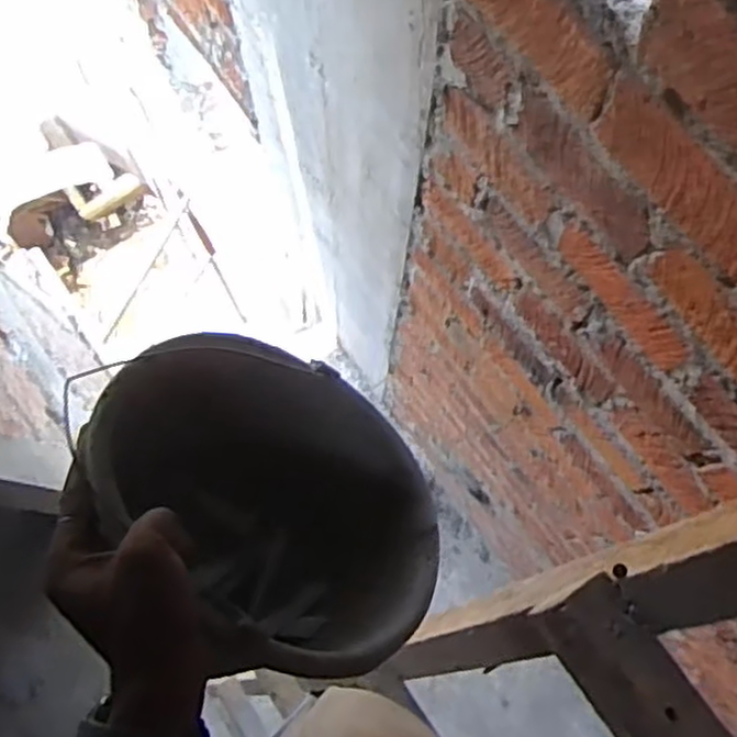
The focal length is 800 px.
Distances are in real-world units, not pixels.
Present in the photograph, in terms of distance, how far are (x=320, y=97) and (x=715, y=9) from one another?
976mm

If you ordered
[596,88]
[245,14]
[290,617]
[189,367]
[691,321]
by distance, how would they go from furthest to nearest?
[245,14] > [691,321] > [596,88] > [290,617] > [189,367]

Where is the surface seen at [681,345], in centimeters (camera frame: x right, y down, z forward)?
(34.2, -2.6, 87.7)

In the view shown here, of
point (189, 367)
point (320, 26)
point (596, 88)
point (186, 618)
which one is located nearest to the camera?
point (186, 618)

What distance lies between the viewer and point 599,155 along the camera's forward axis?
0.772 meters

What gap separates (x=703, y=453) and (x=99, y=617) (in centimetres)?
80.9

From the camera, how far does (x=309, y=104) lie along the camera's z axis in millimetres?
1531

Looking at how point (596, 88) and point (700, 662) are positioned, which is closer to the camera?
point (596, 88)

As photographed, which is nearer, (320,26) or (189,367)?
(189,367)

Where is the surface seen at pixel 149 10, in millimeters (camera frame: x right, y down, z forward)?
(-694, -1137, 2513)

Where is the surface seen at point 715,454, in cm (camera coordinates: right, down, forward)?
(42.2, 10.3, 98.0)

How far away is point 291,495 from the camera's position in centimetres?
63.6

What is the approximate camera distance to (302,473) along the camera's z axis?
0.632 metres

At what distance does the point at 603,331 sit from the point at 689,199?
33.9cm

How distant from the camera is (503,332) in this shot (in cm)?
134.0

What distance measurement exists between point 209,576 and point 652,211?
519mm

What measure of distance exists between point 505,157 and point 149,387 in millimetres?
559

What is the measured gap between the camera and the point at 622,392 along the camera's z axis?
1.094 meters

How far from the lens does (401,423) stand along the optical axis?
2.710 metres

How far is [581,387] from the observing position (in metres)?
1.211

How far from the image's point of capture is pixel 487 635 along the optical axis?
2.331 ft

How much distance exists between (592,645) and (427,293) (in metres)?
1.152

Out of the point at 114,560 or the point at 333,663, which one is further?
the point at 333,663
